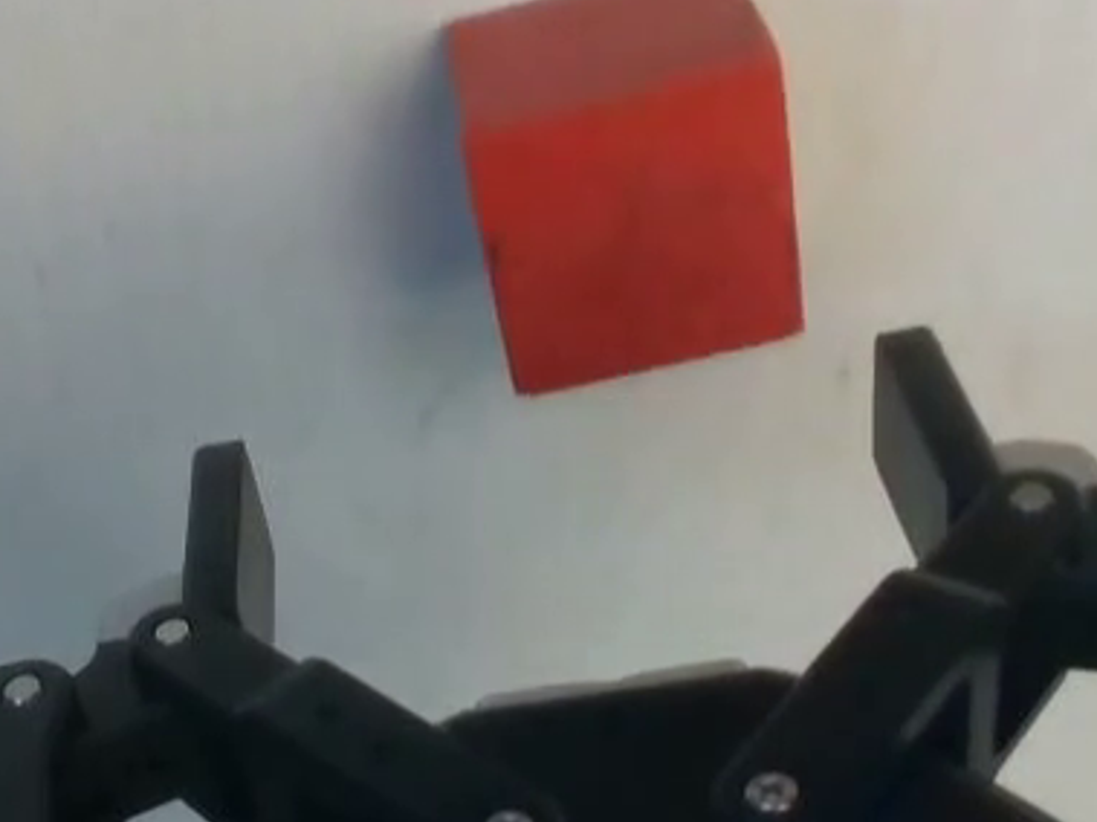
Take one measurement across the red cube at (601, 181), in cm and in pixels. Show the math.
Physical span ≈ 5.0 cm
Edge pixels: (473, 211), (789, 139)
Apparent span = √((789 − 473)² + (211 − 139)²) = 324 px
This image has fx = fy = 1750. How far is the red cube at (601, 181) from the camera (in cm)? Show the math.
Depth = focal length × physical span / apparent span = 1750 × 5.0 / 324 = 27.0 cm
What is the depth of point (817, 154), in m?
0.331
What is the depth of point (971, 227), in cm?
34.0
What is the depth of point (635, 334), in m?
0.299
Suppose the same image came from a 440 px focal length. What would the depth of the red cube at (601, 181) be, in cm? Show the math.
Depth = focal length × physical span / apparent span = 440 × 5.0 / 324 = 6.8 cm
